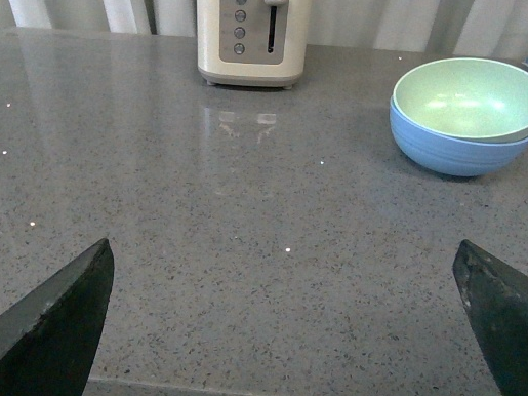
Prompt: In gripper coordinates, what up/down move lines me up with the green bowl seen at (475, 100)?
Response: 85 millimetres down

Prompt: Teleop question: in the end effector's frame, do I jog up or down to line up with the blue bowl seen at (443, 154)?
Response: down

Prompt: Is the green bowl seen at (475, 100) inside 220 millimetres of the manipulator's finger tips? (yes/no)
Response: no

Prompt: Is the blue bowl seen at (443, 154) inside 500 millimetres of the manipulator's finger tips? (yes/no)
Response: yes

